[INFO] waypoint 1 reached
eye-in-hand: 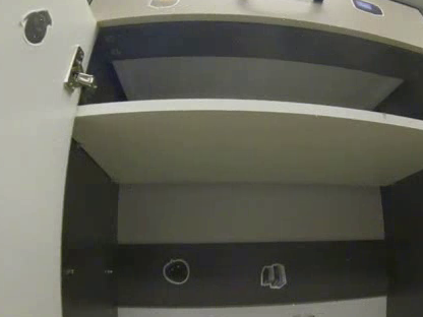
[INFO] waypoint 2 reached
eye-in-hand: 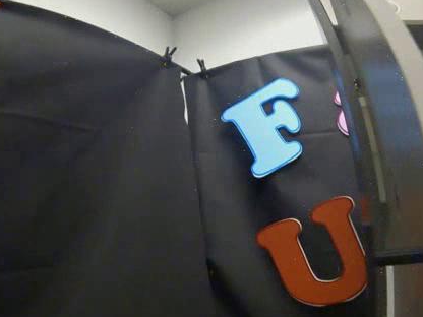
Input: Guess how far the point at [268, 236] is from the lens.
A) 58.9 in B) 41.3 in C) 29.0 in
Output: B)
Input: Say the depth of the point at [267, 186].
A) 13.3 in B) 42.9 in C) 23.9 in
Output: B)
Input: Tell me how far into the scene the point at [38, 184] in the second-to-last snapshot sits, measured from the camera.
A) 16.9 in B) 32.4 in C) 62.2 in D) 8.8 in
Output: D)
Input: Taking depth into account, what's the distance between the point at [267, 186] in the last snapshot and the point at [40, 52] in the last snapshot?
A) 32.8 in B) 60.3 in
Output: A)
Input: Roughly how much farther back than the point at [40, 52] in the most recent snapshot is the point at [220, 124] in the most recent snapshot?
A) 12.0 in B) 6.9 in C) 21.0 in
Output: C)
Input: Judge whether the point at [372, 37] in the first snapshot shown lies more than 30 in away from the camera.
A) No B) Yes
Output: A)
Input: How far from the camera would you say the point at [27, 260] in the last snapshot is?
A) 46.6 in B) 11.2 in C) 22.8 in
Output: C)
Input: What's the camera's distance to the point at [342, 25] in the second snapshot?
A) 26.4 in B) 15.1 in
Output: B)
